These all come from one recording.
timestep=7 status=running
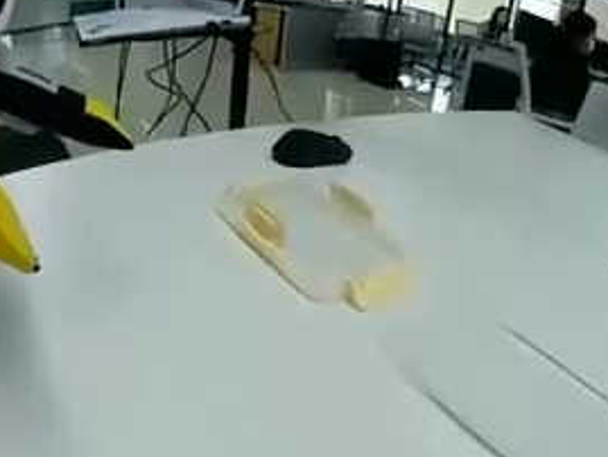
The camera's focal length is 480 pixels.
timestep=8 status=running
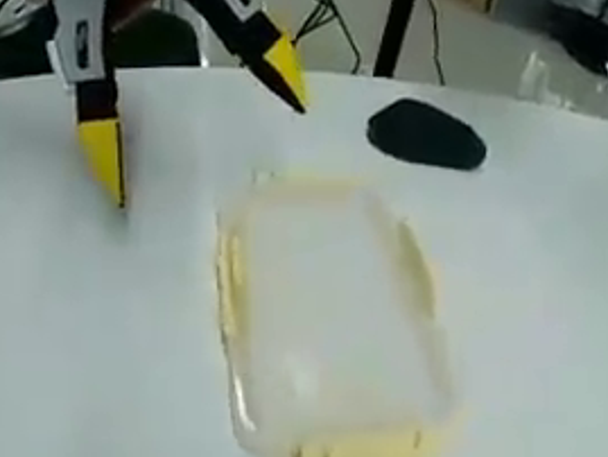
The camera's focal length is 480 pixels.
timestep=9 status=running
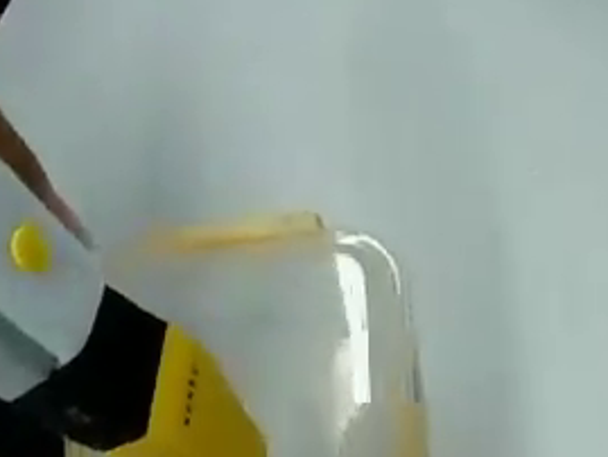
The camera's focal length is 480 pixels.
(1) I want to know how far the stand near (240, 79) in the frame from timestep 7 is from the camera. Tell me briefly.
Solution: Roughly 93.5cm from the viewpoint.
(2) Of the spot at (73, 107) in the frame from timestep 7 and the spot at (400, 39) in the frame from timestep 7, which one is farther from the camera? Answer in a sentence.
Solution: I think the spot at (400, 39) in the frame from timestep 7.
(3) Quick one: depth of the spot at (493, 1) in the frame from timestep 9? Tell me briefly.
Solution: 28.0cm, roughly.
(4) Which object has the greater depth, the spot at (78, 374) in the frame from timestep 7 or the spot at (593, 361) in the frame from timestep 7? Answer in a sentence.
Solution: I'd go with the spot at (593, 361) in the frame from timestep 7.
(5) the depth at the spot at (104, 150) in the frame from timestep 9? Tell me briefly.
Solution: About 28.4cm from the camera.
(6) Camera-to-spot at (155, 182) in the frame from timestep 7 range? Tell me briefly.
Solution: Roughly 50.0cm from the viewpoint.
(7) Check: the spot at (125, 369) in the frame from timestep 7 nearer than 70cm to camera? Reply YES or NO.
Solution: YES.
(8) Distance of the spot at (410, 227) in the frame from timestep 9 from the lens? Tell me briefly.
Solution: About 22.5cm.
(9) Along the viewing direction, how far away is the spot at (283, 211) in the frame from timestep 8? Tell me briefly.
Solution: I'd say 30.7cm.
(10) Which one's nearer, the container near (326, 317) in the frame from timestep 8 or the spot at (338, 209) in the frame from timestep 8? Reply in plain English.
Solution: The container near (326, 317) in the frame from timestep 8, it seems.
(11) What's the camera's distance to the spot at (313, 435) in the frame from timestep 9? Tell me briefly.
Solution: Its depth is about 19.4cm.
